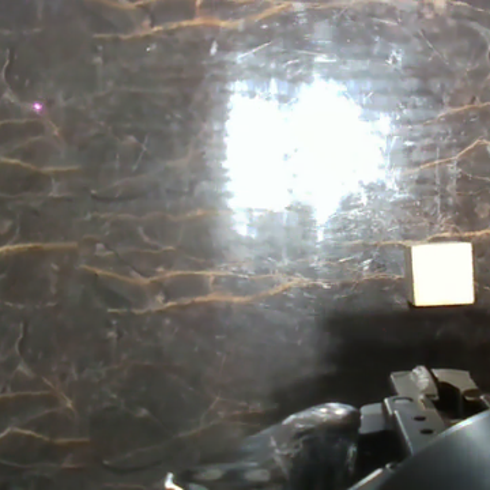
How wide should I open the fingers to get around the small block, in cm?
=> 3.3 cm
